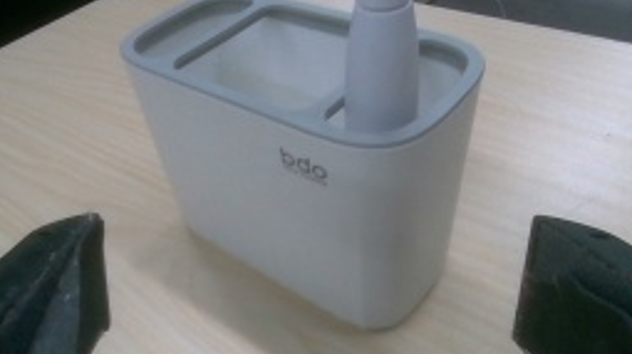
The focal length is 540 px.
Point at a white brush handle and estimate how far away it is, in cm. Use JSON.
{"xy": [382, 25], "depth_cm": 15.0}
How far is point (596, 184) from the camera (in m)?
0.29
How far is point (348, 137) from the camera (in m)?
0.17
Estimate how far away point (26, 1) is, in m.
0.98
